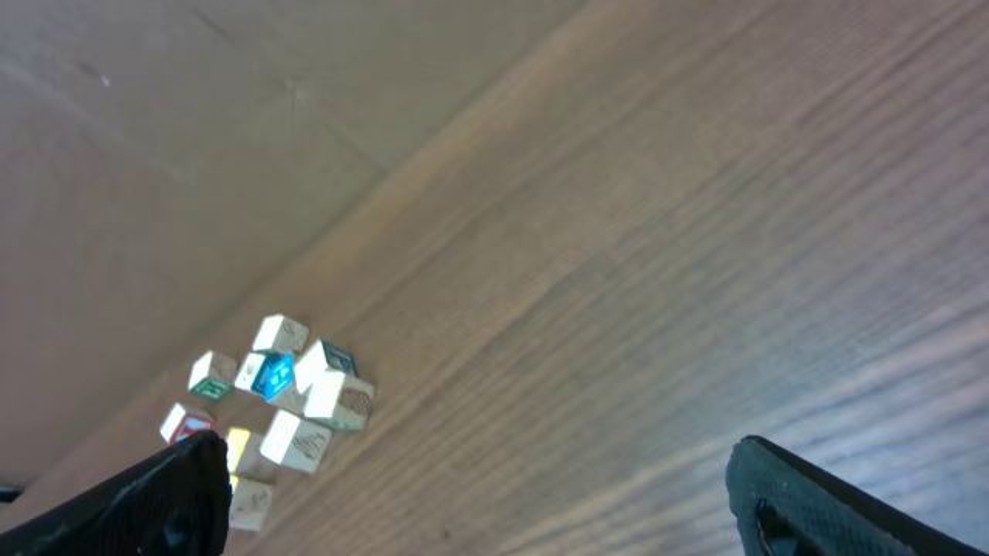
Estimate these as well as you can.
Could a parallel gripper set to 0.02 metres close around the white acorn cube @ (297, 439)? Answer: no
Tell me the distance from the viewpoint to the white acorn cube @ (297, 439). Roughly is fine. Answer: 0.33 metres
